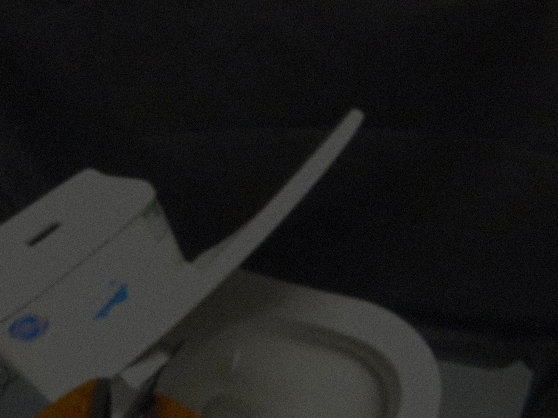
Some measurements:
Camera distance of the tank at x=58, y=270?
41.8 centimeters.
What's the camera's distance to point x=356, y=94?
60.0 centimeters.
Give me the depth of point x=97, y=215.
52.5 centimeters.
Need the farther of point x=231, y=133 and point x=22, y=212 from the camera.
Point x=231, y=133.
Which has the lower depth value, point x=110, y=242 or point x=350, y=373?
Point x=350, y=373.
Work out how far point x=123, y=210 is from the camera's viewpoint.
53.8 centimeters.
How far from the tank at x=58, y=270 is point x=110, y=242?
9.8 centimeters.
